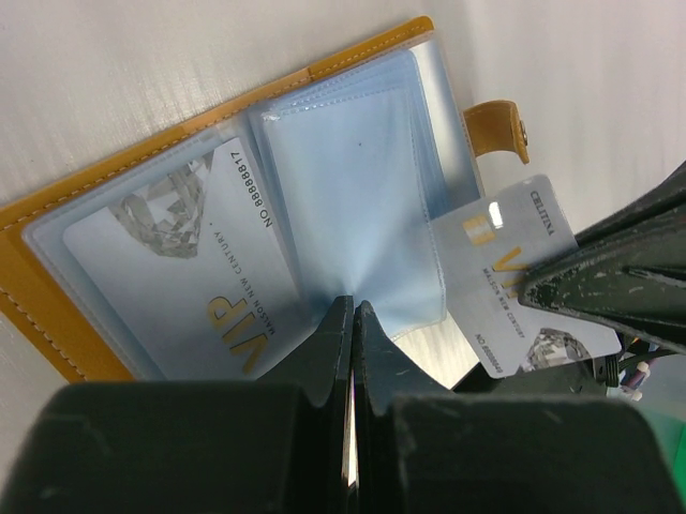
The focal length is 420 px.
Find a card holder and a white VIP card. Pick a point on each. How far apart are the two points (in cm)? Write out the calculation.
Card holder: at (120, 286), depth ≈ 10.5 cm
White VIP card: at (498, 236), depth ≈ 14.8 cm
Difference across the image ≈ 11.2 cm
Depth difference = 14.8 − 10.5 = 4.3 cm
Distance = √(difference across the image² + depth difference²) = √(11.2² + 4.3²) = 12.0 cm
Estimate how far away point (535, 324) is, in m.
0.162
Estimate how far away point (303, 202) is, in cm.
13.0
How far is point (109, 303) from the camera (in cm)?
10.4
